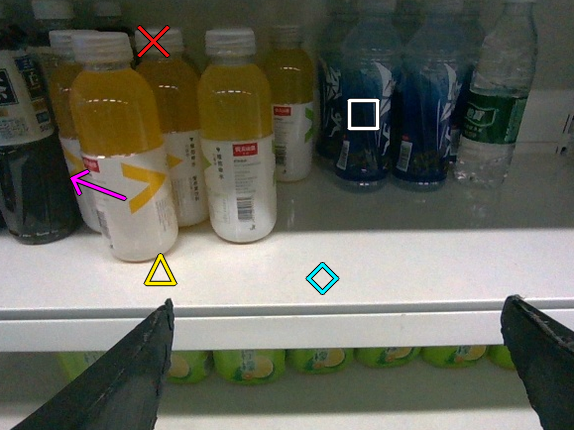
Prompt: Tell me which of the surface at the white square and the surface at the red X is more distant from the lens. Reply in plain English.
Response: It would be the surface at the white square.

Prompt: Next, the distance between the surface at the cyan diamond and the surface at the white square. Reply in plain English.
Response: About 8.4 in apart.

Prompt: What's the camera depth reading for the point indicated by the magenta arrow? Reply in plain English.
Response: The point indicated by the magenta arrow sits about 15.1 in away.

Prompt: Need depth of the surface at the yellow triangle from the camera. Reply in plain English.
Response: 13.9 in, roughly.

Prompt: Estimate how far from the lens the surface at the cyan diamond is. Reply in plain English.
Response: Roughly 13.4 in from the viewpoint.

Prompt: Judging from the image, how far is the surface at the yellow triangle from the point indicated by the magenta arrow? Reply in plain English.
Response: Just about 5.0 in.

